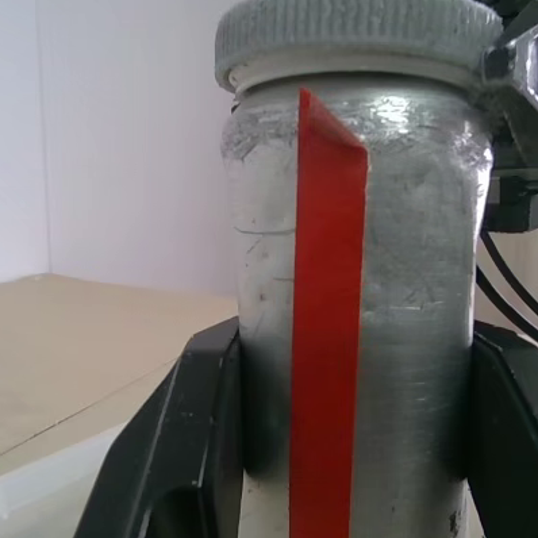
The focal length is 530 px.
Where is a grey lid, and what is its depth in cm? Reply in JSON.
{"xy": [425, 23], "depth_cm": 6.9}
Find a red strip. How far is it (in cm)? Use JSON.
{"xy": [331, 156], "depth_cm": 7.0}
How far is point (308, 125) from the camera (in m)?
0.068
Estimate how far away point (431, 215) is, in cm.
7.4
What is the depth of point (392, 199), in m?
0.072
